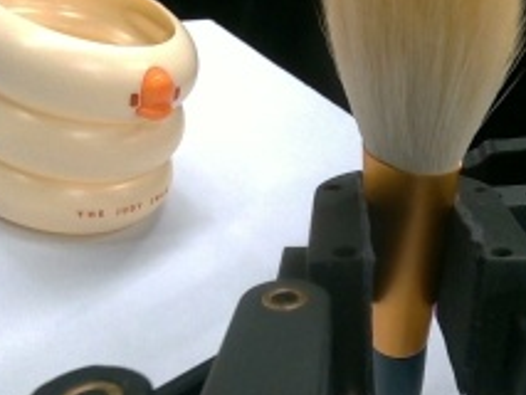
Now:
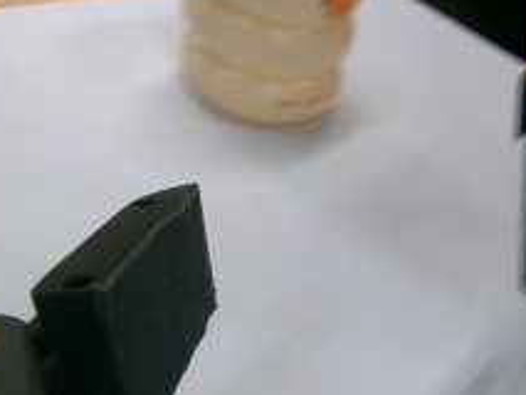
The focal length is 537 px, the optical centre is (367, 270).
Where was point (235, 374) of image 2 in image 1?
out of view
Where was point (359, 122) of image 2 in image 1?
[196, 222]
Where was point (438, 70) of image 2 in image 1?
[295, 151]
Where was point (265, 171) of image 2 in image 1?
[60, 302]
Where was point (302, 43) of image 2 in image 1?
[109, 144]
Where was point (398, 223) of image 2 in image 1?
hidden
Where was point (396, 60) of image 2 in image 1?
[247, 139]
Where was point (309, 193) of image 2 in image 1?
[120, 331]
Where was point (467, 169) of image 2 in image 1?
hidden
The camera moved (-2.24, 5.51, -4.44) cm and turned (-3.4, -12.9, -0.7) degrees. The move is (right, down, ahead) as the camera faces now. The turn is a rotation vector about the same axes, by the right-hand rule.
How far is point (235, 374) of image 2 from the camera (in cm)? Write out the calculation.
Same point in image 1: out of view, so can't triangulate
Estimated depth ~ 21.5 cm
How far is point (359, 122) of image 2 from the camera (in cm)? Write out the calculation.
Same point in image 1: (196, 222)
Lens distortion: small
Without the rotation = (196, 222) rotated by (3.4, 12.9, 0.7) degrees = (322, 191)
Disparity in y = 191 - 122 = 69 px
Pixels from centre = 191 - 270 = -79 px
Depth = (focal length * move down - pixels from centre * move ahead) / disparity = (537 * 5.51 - (-79) * (-4.44)) / 69 = (2958.87 - 350.76) / 69 = 2608.11 / 69 = 37.8 cm
